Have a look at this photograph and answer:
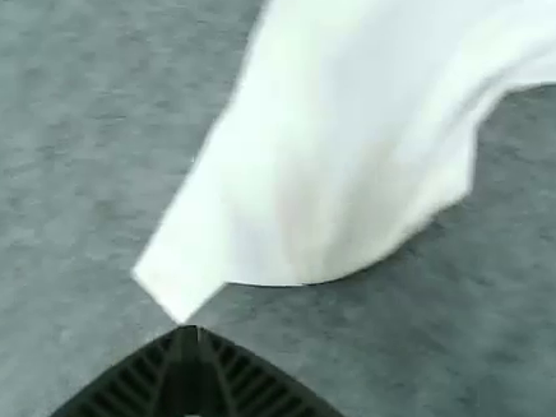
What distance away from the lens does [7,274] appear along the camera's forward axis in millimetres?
266

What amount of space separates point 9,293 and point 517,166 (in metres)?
0.227

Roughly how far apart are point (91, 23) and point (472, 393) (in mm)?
245

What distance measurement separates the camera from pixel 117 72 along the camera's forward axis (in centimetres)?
28.2

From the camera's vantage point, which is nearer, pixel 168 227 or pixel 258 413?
pixel 258 413

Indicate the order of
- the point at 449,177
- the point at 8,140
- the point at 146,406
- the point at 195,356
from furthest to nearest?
the point at 8,140 → the point at 449,177 → the point at 195,356 → the point at 146,406

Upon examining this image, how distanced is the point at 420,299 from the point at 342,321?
30 mm

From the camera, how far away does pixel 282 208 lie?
242 mm

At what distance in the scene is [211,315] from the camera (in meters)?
0.237

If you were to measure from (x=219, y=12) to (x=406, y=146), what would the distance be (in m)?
0.111

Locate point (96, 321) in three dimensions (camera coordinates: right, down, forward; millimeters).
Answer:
(-81, 50, 248)

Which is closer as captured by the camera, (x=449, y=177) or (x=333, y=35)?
(x=449, y=177)

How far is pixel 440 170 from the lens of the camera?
231 millimetres

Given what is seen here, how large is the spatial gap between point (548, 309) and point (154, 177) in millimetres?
167

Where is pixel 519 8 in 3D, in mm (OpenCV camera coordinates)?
(95, -78, 241)

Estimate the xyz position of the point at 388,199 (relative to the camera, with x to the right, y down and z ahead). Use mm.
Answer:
(43, -3, 233)

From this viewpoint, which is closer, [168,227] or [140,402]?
[140,402]

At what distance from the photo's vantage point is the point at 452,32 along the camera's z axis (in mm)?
245

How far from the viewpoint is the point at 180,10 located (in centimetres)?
28.2

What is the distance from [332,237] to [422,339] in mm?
52

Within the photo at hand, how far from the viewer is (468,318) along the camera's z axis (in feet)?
0.702

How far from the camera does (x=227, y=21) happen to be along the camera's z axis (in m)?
0.274

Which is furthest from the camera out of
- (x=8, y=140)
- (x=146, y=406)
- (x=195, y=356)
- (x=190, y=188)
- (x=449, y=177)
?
(x=8, y=140)
